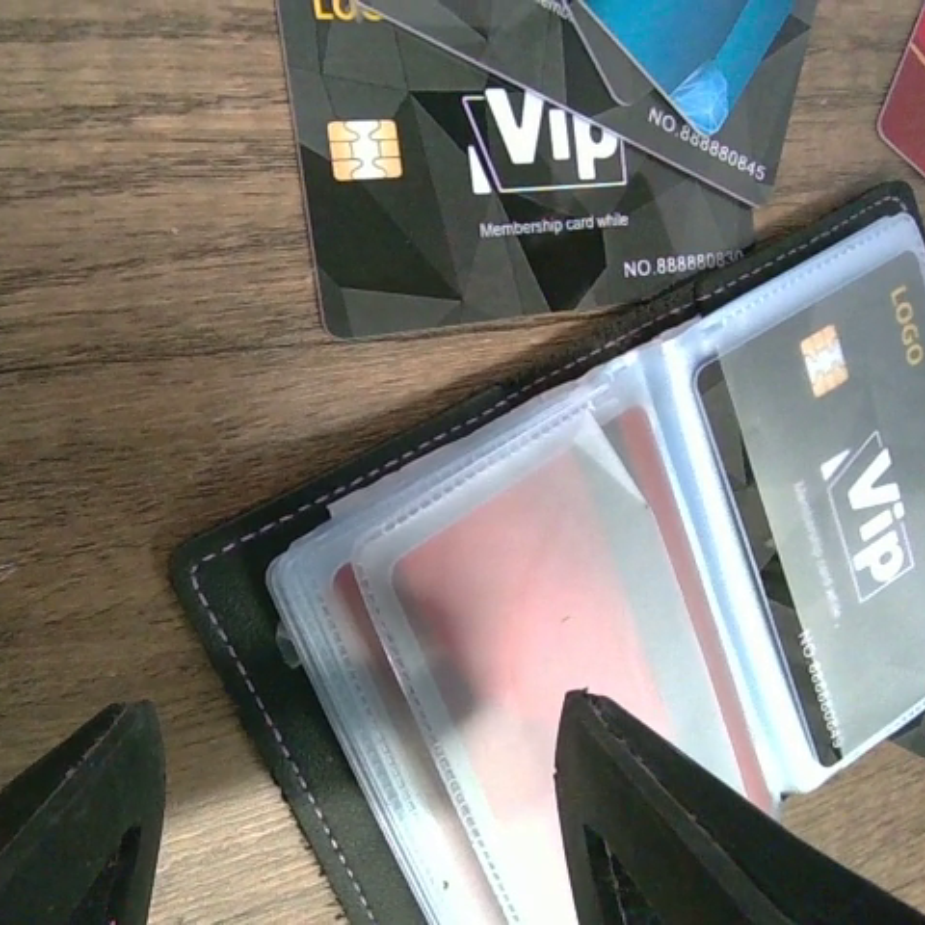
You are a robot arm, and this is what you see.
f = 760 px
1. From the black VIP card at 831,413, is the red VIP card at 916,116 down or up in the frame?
Up.
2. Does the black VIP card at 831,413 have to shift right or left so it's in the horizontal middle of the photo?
Left.
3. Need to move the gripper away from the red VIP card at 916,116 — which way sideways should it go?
Left.
